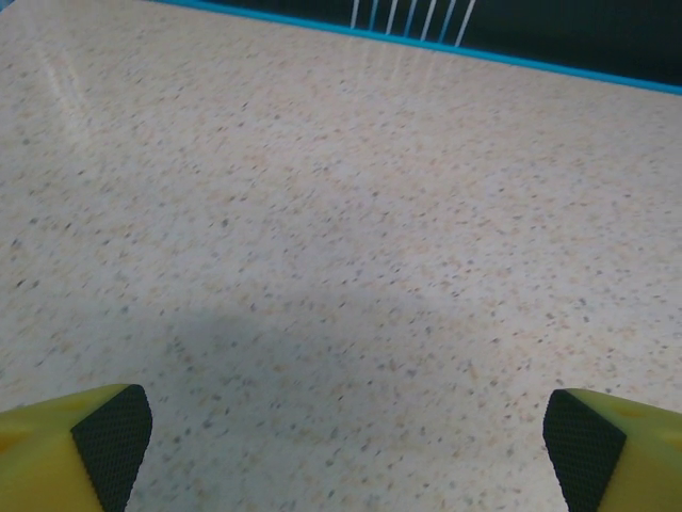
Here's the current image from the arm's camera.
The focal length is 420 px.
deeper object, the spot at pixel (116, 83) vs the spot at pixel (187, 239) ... spot at pixel (116, 83)
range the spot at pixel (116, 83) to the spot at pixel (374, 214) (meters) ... 0.21
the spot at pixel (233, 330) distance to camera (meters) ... 0.20
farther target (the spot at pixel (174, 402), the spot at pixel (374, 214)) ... spot at pixel (374, 214)
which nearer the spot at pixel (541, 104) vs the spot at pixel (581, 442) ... spot at pixel (581, 442)
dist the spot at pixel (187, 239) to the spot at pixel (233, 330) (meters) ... 0.06
